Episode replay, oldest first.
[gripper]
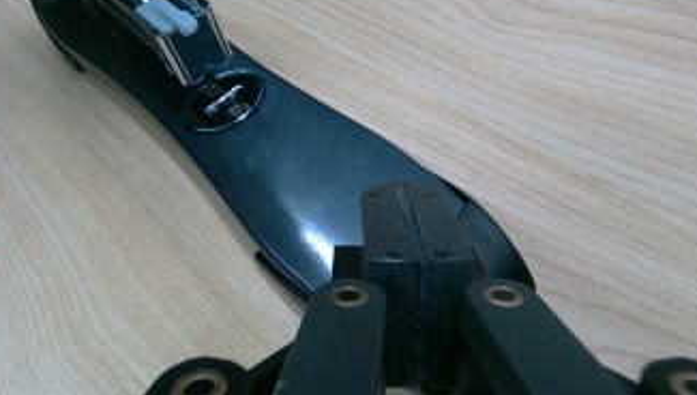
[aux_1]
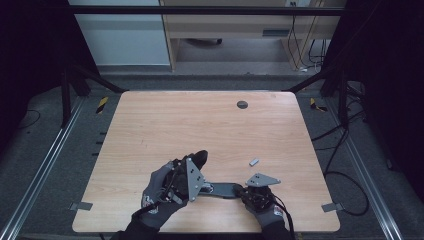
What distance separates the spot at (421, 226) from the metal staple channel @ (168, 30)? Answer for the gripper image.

Roughly 9.5 cm.

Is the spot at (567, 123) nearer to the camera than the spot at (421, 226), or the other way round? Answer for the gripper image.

That's the spot at (421, 226).

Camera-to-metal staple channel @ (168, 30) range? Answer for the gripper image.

Looks like 12.9 cm.

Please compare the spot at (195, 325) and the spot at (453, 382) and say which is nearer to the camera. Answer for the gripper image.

Pretty sure it's the spot at (453, 382).

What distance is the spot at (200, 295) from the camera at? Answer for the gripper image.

It's about 13.2 cm away.

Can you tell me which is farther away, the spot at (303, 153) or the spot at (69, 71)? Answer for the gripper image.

The spot at (69, 71) sits farther back.

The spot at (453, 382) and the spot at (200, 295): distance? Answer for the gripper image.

Roughly 8.1 cm.

